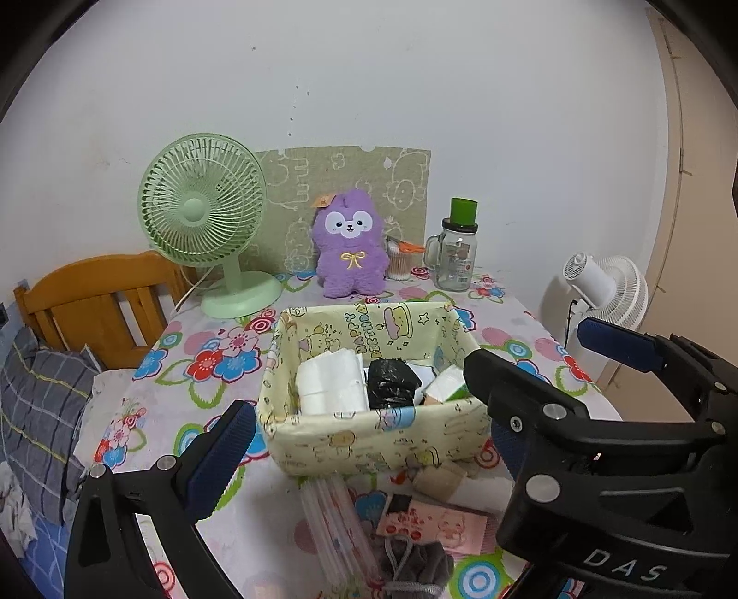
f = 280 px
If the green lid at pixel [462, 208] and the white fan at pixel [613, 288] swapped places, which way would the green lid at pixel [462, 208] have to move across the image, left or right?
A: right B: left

A: right

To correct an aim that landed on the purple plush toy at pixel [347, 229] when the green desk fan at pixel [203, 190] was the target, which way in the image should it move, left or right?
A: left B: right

A: left

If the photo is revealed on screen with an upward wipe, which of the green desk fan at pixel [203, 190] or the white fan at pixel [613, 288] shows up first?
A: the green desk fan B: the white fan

B: the white fan

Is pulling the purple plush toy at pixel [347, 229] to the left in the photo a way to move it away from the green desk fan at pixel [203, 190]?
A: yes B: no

B: no

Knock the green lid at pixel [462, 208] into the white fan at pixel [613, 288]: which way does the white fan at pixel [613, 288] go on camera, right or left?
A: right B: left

A: right

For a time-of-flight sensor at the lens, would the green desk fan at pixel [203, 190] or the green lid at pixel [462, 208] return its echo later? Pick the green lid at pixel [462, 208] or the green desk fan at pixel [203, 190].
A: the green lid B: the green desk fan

A: the green lid

